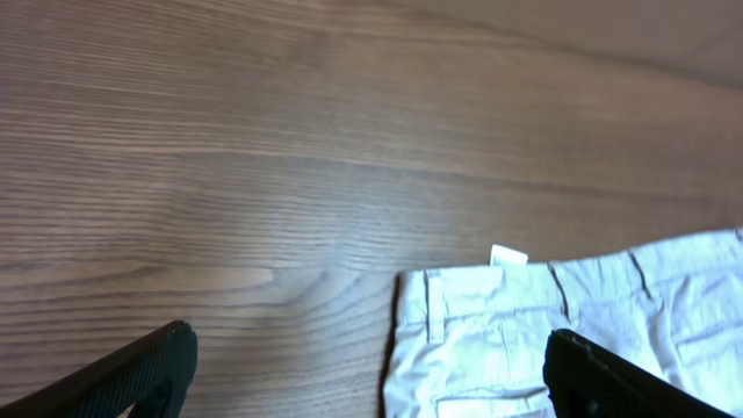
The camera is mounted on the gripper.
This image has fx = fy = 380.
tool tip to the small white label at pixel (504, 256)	0.270 m
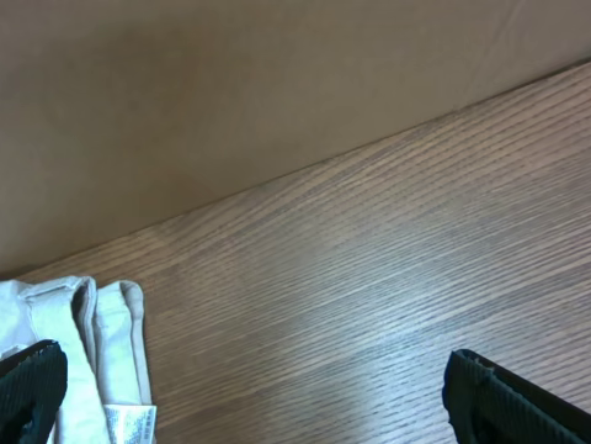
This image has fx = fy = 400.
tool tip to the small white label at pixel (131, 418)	0.248 m
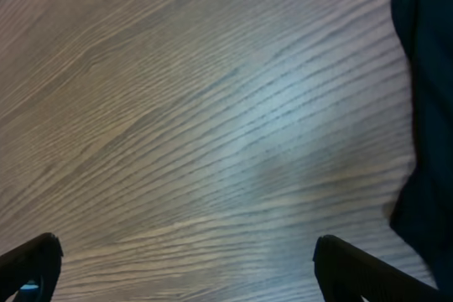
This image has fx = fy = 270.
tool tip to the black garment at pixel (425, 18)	0.215 m
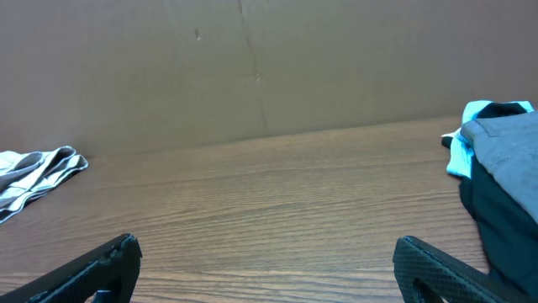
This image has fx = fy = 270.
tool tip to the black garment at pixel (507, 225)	0.306 m
